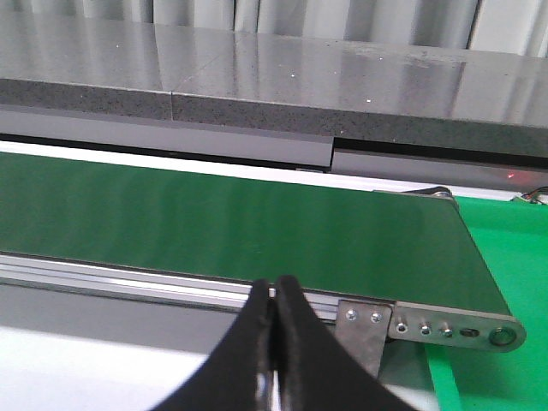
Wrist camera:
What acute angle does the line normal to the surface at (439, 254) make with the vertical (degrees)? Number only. 1
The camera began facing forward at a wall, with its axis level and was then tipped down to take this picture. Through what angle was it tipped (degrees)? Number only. 30
